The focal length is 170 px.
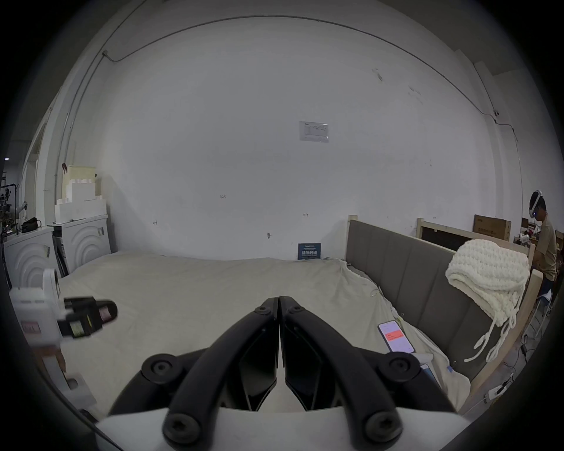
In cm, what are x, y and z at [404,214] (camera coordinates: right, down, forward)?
(112.4, -10.9, 127.3)

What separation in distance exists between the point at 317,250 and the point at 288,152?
2.549ft

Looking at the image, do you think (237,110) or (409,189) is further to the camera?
(409,189)

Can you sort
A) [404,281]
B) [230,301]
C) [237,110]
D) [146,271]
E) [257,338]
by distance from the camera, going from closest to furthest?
[257,338] → [404,281] → [230,301] → [146,271] → [237,110]

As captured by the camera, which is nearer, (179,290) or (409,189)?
(179,290)

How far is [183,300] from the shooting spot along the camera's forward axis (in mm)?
611

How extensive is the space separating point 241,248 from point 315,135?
1.033 metres

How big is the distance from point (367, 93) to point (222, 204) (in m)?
1.608

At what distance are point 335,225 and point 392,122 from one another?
3.701 ft

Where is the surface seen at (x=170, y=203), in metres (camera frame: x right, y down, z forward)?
(-0.905, -0.184, 1.149)

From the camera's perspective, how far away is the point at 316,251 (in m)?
1.275

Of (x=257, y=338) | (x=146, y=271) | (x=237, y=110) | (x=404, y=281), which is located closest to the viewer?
(x=257, y=338)

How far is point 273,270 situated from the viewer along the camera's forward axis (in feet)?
3.319

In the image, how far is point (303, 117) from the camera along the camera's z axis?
1.110 m

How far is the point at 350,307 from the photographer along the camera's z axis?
60.5cm

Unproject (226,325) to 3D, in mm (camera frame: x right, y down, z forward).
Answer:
(-201, 358, 510)

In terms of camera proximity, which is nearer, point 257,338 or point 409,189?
point 257,338

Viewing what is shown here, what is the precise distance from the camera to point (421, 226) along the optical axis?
1262mm

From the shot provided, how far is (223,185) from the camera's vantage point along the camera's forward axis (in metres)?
1.160

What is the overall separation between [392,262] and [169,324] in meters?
0.947

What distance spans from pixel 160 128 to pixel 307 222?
1512 mm

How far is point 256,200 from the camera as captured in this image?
3.911ft

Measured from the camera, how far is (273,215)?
121.7 centimetres
